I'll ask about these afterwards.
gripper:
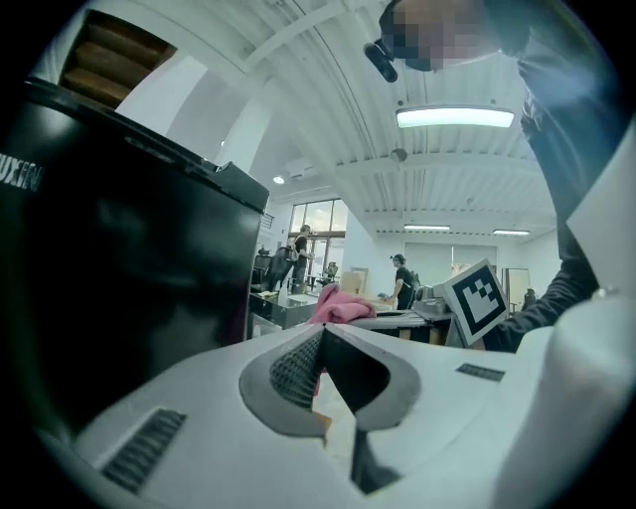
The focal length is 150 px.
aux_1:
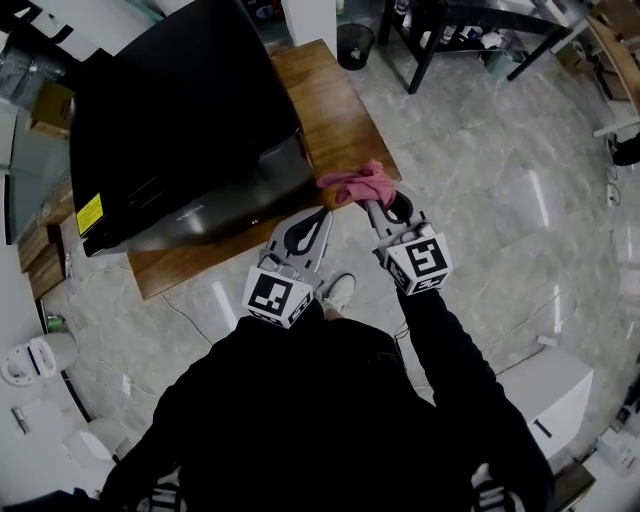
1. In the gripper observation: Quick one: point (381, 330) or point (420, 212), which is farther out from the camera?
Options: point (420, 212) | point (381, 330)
point (420, 212)
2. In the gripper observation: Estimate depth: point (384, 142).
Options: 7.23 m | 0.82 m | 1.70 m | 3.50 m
1.70 m
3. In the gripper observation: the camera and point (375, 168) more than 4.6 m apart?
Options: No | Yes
No
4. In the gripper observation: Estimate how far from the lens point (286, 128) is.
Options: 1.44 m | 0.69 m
1.44 m
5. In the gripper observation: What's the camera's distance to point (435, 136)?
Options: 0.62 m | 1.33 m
1.33 m
